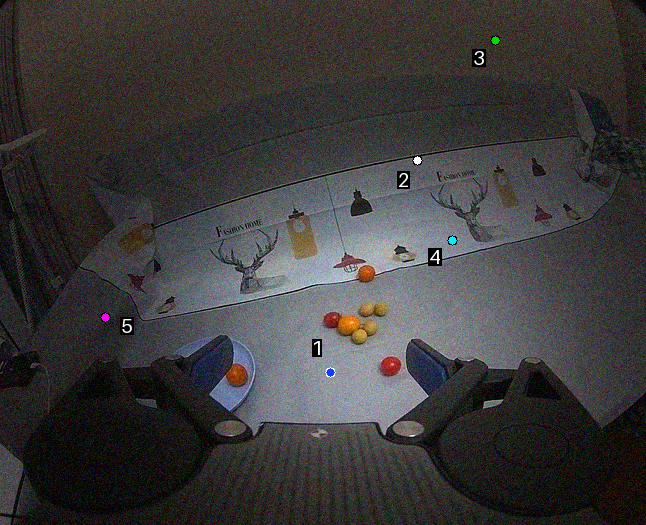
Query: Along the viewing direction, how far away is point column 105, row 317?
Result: Roughly 20.6 inches.
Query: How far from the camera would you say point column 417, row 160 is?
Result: Roughly 29.2 inches.
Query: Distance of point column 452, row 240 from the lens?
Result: Roughly 28.5 inches.
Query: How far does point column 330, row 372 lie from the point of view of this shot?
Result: Roughly 18.7 inches.
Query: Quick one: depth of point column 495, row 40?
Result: Roughly 27.0 inches.
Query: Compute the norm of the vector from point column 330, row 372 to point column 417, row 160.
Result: Roughly 23.0 inches.
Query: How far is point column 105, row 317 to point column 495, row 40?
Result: Roughly 55.5 inches.
